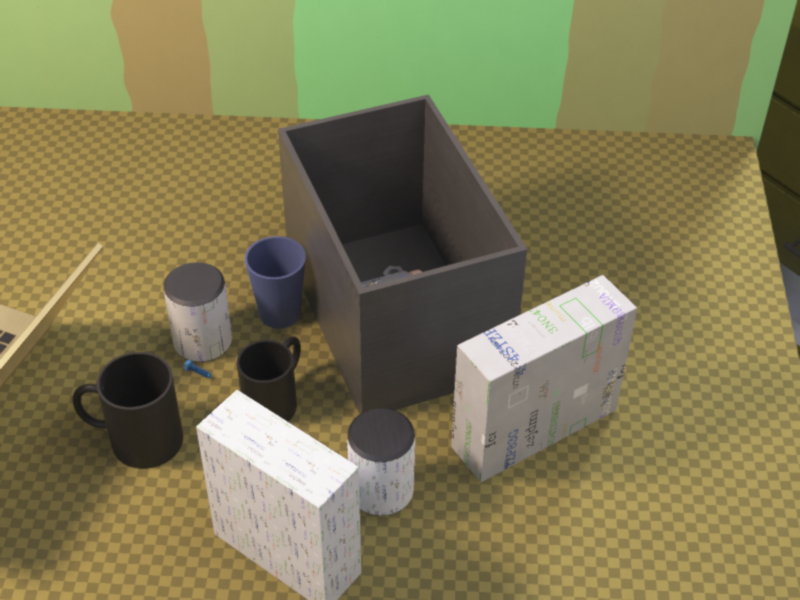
what depth is the box at (540, 376) at
Tell me briefly.
Depth: 143 centimetres.

depth from camera for the mug at (270, 366)
Tell me briefly.
Roughly 158 centimetres from the viewpoint.

Would you say the surface at (601, 213) or the surface at (502, 281) is farther from the camera? Answer in a sentence.
It would be the surface at (601, 213).

depth of the cup at (277, 291)
Answer in a sentence.
That's 161 centimetres.

what is distance of the surface at (184, 309) to the camera
Tell me briefly.
Maybe 156 centimetres.

How much is the distance from the box at (540, 376) to the cup at (277, 291)? Tell me briefly.
approx 37 centimetres

